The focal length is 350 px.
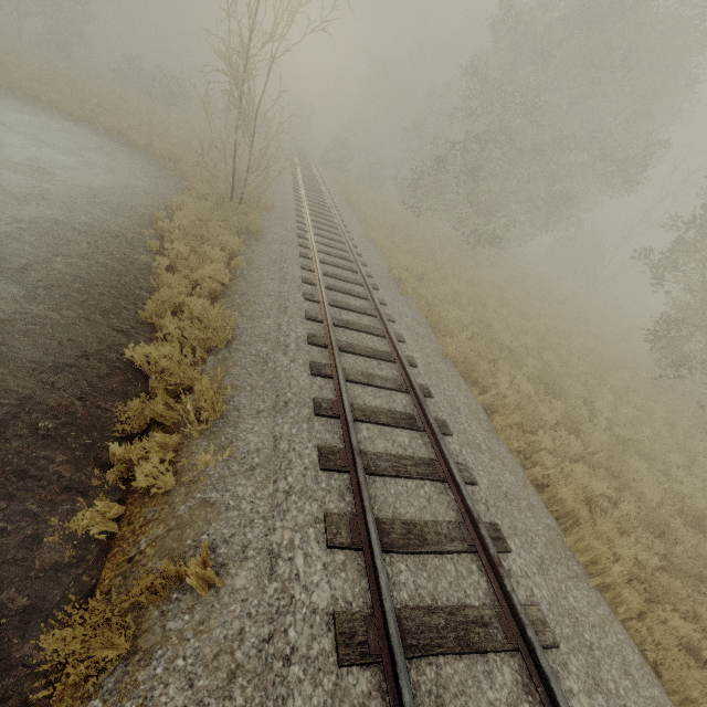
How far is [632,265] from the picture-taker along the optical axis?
93.9 feet

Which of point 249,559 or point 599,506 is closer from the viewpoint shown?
point 249,559

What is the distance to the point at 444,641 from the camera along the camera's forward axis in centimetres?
339

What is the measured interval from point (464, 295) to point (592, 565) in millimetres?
11751

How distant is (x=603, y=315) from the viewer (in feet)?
76.3

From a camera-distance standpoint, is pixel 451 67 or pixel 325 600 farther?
pixel 451 67

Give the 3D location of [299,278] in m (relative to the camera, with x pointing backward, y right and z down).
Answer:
(-9.56, -1.45, -2.02)

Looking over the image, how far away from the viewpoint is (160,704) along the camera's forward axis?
8.52 ft

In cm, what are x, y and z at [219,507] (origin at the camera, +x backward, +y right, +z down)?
(-390, -148, 170)

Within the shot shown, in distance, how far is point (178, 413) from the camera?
5188mm

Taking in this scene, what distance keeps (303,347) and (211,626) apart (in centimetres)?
454

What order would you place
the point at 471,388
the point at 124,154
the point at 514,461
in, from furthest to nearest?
1. the point at 124,154
2. the point at 471,388
3. the point at 514,461

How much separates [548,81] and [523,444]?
18.8 meters

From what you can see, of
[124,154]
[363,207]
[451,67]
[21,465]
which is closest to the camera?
[21,465]

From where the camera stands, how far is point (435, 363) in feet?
28.3

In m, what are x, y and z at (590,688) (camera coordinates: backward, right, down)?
(-3.57, 2.39, 3.38)

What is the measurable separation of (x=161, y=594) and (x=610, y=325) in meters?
25.0

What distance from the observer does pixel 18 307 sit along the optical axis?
20.0 ft

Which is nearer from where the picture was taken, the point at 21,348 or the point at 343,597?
the point at 343,597

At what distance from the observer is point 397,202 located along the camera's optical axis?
32.3m

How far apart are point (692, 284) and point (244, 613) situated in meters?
17.4

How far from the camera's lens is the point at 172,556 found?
343 cm
